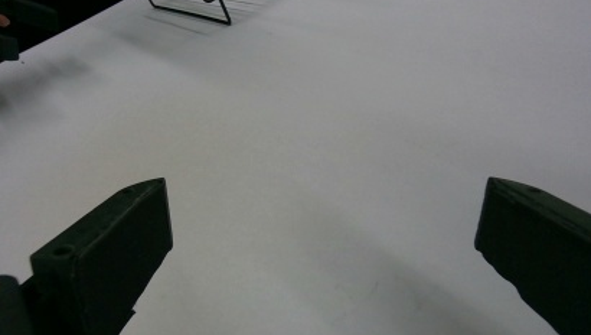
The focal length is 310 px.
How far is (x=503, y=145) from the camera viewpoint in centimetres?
17.0

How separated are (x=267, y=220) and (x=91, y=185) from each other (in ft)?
0.487

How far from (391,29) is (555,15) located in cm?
11.6

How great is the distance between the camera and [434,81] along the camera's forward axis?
215 mm

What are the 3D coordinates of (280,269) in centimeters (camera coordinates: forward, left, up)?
(15.5, 0.8, -5.0)

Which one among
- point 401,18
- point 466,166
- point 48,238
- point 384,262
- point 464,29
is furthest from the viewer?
point 401,18

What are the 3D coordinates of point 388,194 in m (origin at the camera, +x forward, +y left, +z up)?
(0.167, -0.050, -0.014)

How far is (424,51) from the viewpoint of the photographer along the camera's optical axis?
239 mm

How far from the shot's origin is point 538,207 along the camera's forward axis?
2.77 inches

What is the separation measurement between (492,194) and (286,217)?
0.110 m

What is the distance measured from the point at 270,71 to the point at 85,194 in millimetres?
173

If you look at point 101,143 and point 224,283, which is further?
point 101,143

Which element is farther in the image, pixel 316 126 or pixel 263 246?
pixel 316 126

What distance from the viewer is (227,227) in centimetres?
17.8

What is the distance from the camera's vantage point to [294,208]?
17.6 centimetres

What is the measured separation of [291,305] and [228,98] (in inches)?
6.96

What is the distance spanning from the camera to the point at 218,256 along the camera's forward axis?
168 mm

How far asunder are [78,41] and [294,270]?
0.497 meters

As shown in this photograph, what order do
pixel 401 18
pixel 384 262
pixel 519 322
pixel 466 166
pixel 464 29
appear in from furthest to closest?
pixel 401 18
pixel 464 29
pixel 466 166
pixel 384 262
pixel 519 322

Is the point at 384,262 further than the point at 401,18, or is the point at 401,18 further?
the point at 401,18

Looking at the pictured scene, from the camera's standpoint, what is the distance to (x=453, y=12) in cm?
26.4

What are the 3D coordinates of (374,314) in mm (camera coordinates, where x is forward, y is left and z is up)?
(132, -33, -62)

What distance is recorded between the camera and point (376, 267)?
144 mm
